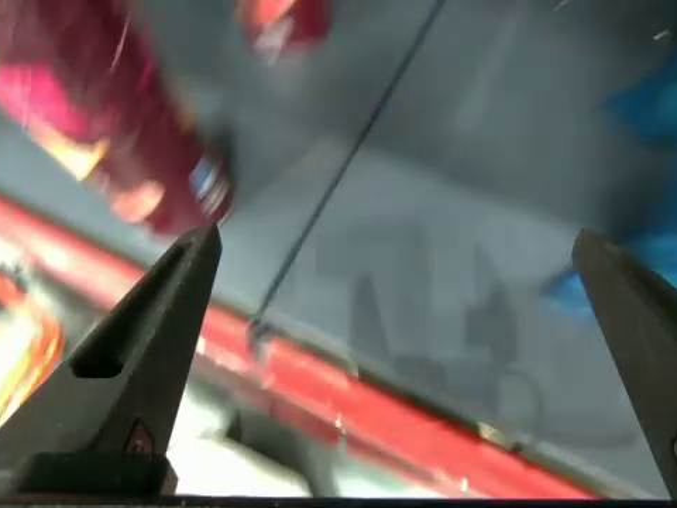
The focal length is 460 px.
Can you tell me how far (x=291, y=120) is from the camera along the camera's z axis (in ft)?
1.038

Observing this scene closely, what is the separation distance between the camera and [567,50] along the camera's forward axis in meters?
0.324

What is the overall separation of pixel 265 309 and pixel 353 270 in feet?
0.176

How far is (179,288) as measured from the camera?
99 millimetres

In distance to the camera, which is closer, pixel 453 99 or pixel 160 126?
pixel 160 126

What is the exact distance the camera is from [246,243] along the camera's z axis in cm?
28.1

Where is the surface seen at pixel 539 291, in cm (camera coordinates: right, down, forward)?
(11.2, 2.1, 25.1)

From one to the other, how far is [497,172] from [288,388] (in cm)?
18.2

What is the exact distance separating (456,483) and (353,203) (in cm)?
16.7

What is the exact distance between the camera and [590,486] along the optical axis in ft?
0.693

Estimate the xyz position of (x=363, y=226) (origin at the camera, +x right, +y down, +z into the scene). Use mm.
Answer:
(16, -16, 278)

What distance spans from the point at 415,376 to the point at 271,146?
173mm

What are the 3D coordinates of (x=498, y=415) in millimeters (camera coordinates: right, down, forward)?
(80, 80, 226)

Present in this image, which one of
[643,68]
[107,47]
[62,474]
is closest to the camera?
[62,474]

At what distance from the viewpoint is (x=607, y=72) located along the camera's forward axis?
0.312m

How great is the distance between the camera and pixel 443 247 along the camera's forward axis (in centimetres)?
26.8

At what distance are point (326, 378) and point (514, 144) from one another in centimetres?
18.8

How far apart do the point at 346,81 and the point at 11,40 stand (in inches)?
8.35

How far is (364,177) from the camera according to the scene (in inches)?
11.54

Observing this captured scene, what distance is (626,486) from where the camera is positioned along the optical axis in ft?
0.681

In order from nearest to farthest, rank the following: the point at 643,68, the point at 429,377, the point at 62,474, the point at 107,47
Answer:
the point at 62,474, the point at 107,47, the point at 429,377, the point at 643,68

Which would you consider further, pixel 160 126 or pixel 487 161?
pixel 487 161

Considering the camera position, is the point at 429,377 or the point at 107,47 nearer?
the point at 107,47
